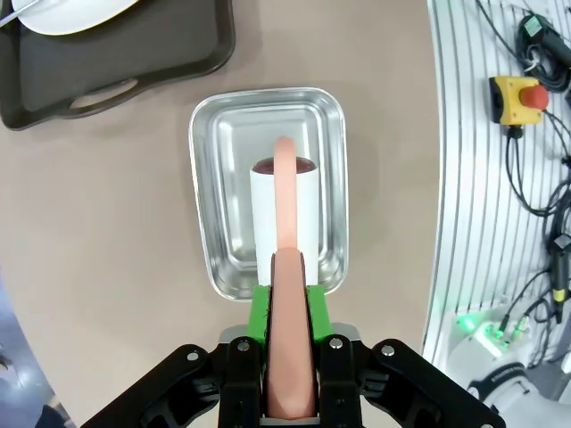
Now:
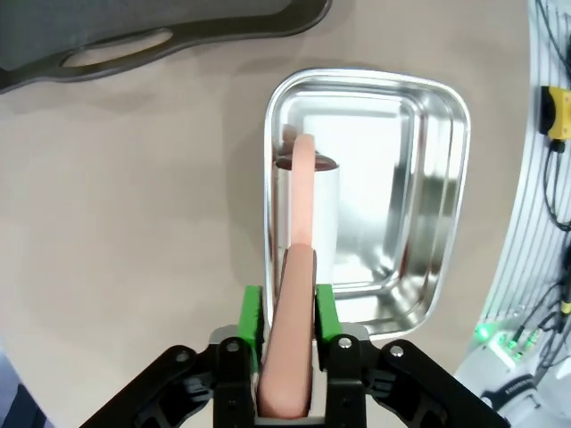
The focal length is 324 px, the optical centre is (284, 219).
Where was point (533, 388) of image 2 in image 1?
[521, 375]
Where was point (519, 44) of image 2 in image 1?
[420, 40]
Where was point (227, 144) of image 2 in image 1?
[181, 154]
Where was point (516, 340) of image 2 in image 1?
[502, 329]
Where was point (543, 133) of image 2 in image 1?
[497, 121]
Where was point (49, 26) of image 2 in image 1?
[57, 79]
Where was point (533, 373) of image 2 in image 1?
[525, 362]
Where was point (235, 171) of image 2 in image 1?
[188, 173]
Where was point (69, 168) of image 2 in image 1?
[77, 179]
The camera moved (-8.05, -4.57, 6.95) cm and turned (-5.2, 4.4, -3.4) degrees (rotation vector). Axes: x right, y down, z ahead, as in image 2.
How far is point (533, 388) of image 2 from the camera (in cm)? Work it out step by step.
Match in image 1: (521, 375)
Lens distortion: too large to triangulate
Depth ≈ 40.5 cm
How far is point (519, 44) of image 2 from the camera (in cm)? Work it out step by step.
Match in image 1: (420, 40)
Lens distortion: too large to triangulate
Depth ≈ 20.5 cm
